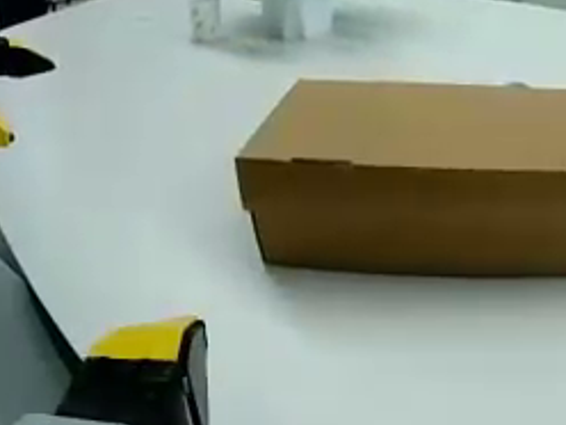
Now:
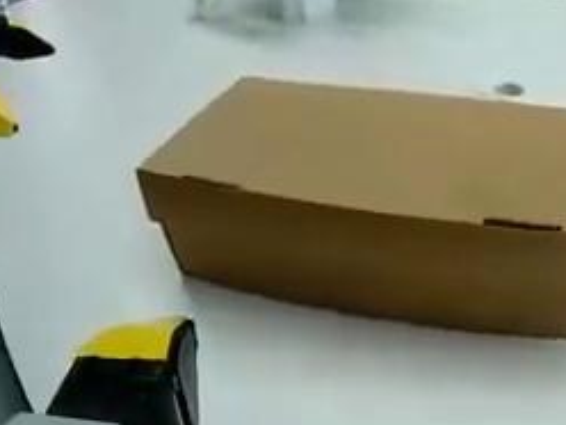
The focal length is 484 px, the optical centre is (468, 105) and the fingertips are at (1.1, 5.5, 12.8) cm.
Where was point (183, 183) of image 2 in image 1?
[290, 166]
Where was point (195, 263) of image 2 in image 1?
[278, 248]
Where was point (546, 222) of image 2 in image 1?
out of view
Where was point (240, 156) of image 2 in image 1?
[333, 140]
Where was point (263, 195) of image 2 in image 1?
[374, 167]
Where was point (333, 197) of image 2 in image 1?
[432, 164]
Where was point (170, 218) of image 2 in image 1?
[259, 205]
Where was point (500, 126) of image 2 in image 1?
[547, 104]
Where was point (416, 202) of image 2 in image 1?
[500, 160]
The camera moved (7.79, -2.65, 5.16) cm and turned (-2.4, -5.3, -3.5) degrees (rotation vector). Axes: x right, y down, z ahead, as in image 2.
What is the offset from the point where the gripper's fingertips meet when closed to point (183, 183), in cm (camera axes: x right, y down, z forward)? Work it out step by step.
In image 1: (290, 166)
Lens distortion: too large to triangulate
Estimated depth ≈ 24.7 cm
Right of the camera ≈ -16.8 cm
Down from the camera ≈ 4.6 cm
From the fingertips = (right, down, depth) - fingertips = (-16.8, 4.6, 24.7) - (1.1, 5.5, 12.8) = (-17.9, -0.9, 11.9) cm
Would closing now pinch that exact spot? no
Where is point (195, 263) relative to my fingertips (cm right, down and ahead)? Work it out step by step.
In image 1: (278, 248)
Lens distortion: too large to triangulate
Estimated depth ≈ 28.1 cm
Right of the camera ≈ -18.8 cm
Down from the camera ≈ 10.9 cm
From the fingertips = (right, down, depth) - fingertips = (-18.8, 10.9, 28.1) - (1.1, 5.5, 12.8) = (-19.9, 5.4, 15.3) cm
Would closing now pinch that exact spot? no
